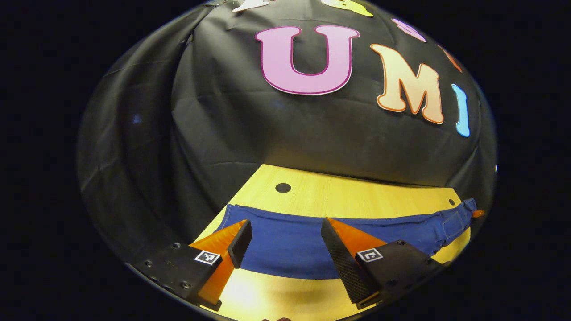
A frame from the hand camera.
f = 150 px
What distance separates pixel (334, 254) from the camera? 9.4 cm
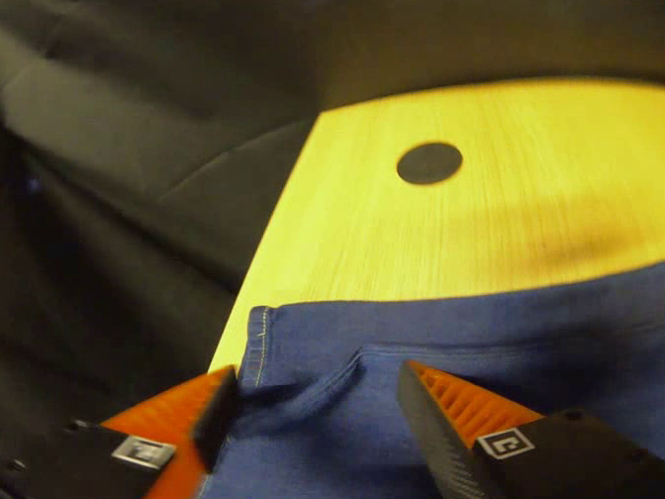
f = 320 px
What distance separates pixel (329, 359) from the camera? 16.7 cm
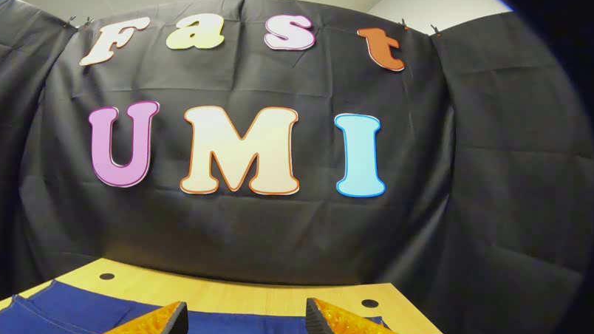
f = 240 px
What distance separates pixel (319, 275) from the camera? 61.4 cm
